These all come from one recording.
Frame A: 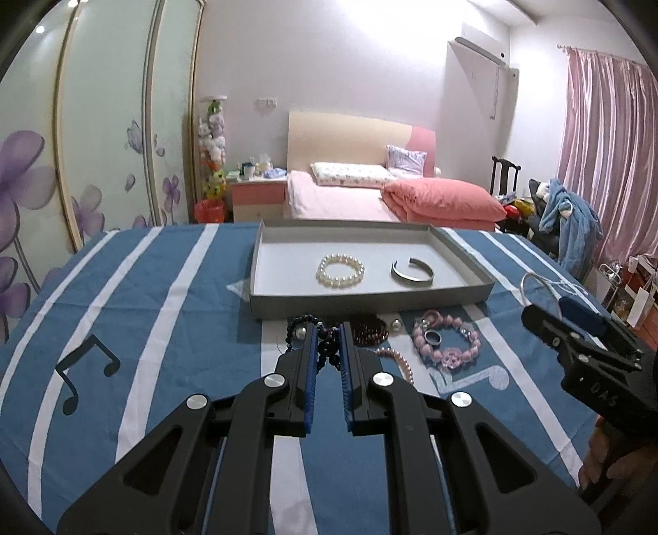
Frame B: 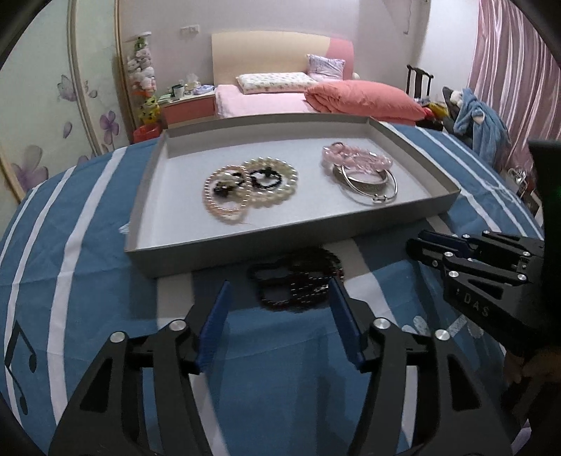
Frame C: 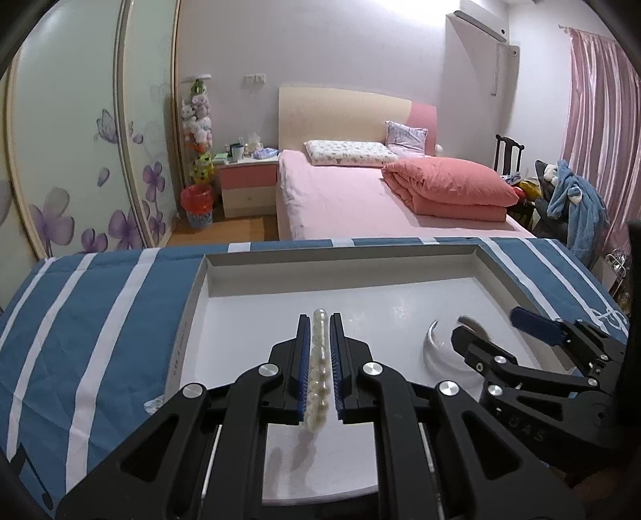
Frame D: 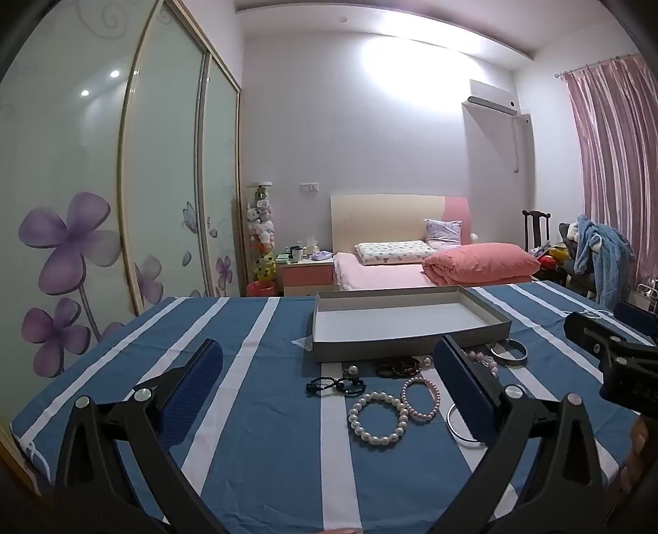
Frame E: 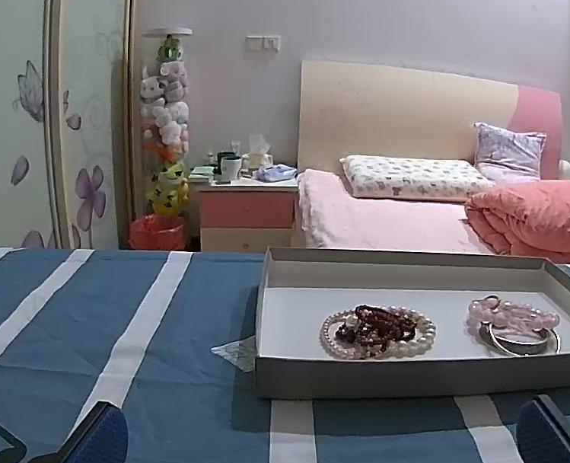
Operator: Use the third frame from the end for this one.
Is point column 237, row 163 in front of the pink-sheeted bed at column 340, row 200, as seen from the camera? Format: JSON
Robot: {"value": false}
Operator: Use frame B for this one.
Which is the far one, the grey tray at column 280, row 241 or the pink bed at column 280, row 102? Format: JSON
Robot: {"value": "pink bed"}
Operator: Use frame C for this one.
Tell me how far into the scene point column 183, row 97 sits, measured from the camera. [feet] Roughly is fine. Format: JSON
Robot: {"value_ft": 5}
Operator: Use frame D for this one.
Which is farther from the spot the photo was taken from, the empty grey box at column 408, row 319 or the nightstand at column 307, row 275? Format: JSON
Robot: {"value": "nightstand"}
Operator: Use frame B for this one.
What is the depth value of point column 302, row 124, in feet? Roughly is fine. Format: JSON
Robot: {"value_ft": 1}
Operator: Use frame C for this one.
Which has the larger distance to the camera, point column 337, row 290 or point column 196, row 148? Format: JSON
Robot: {"value": "point column 196, row 148"}
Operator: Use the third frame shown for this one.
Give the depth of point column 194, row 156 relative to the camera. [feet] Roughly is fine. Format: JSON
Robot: {"value_ft": 6}
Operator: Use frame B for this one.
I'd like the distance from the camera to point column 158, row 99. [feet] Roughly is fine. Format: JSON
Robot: {"value_ft": 5}
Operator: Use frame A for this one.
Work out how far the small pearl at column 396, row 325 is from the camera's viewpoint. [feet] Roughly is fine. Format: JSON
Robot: {"value_ft": 1}
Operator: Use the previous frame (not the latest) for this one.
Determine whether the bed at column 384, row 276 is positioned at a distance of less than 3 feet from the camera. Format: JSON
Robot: {"value": false}
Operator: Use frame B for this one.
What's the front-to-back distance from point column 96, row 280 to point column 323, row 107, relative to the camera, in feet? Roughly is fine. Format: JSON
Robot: {"value_ft": 3}
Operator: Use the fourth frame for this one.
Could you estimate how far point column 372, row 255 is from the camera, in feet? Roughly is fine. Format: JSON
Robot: {"value_ft": 7}
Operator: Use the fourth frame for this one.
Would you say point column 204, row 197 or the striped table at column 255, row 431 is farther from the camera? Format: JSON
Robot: {"value": "point column 204, row 197"}
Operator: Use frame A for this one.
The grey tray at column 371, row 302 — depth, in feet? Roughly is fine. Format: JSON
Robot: {"value_ft": 1}
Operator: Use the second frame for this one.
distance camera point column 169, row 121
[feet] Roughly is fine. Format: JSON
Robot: {"value_ft": 5}
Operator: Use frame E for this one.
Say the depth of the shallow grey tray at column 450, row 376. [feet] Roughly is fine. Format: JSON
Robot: {"value_ft": 1}
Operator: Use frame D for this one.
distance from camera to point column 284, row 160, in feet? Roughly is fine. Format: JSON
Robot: {"value_ft": 7}
